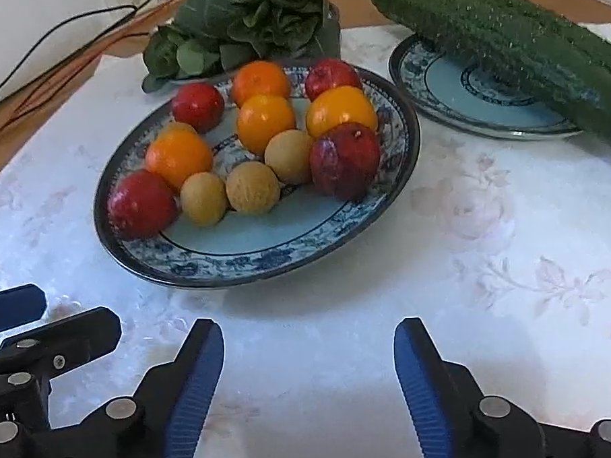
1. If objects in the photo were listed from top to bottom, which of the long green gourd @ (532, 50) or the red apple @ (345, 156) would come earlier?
The long green gourd.
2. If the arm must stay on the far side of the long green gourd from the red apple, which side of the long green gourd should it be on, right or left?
Right.
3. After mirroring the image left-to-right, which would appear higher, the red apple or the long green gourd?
The long green gourd.
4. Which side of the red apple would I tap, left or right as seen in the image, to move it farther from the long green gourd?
Right.
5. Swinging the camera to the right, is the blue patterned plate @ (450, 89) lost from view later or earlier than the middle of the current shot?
Later.
